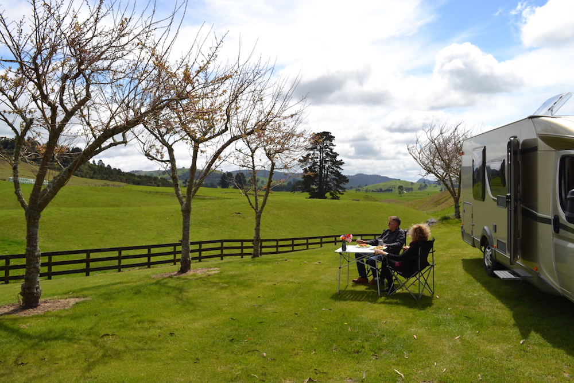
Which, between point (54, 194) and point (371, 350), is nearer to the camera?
point (371, 350)

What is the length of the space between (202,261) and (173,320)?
11.8 m

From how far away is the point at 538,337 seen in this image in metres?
5.39

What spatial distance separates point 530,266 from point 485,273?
2.81 m

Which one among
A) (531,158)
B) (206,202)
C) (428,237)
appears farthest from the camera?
(206,202)

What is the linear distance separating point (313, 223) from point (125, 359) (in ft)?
105

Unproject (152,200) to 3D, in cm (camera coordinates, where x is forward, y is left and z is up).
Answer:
(4594, 1748, -112)

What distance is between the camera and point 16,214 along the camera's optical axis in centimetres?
2592

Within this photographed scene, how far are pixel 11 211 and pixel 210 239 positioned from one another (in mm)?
15248

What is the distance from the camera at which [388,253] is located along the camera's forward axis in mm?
7664

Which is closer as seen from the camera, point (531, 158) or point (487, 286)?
point (531, 158)

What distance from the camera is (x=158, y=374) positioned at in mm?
4832

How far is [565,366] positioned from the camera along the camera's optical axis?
14.9 feet

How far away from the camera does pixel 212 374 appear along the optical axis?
4785 millimetres

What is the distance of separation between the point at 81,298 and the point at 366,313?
6.63 meters

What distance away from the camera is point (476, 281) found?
8.57 metres

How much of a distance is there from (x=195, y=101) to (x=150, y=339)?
491cm

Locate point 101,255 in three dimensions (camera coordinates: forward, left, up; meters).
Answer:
(22.17, 11.60, -3.99)

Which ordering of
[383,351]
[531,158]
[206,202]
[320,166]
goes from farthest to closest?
[320,166] > [206,202] > [531,158] > [383,351]

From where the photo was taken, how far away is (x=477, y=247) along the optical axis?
30.9 ft

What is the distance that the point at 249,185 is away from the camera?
66.5 ft

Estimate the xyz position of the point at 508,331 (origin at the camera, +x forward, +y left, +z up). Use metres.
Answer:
(5.67, -3.55, -2.24)

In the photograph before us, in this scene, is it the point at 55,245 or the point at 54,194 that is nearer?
the point at 54,194
